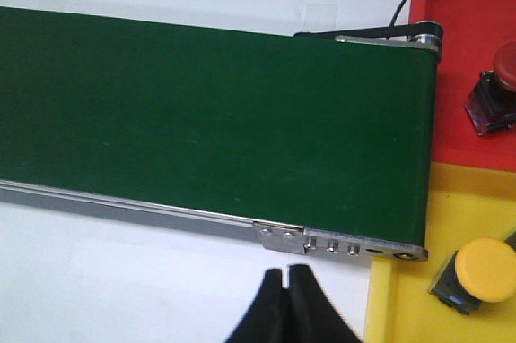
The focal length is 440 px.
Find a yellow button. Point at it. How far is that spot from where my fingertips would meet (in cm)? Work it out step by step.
Where the fingertips would meet: pixel (295, 302), depth ≈ 11.7 cm
Yellow button: pixel (487, 263), depth ≈ 26.4 cm
Ahead = object depth - fingertip depth = 26.4 - 11.7 = 14.7 cm
Right of the fingertips ≈ 11.8 cm
Down from the fingertips ≈ 1.7 cm
Total distance = √(ahead² + right² + down²) = √(14.7² + 11.8² + 1.7²) = 18.9 cm
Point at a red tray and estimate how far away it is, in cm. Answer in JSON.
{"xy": [483, 12], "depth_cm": 42.4}
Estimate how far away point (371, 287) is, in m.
0.31
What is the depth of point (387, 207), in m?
0.29
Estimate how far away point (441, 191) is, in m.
0.36
